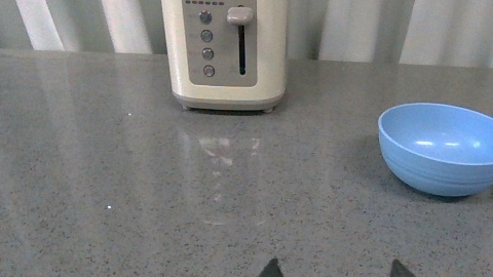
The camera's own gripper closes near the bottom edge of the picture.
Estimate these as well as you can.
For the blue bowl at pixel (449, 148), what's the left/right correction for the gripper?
16.4 centimetres to the right
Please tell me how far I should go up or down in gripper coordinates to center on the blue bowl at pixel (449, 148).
11.7 centimetres down
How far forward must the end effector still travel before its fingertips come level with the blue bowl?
~33.2 centimetres
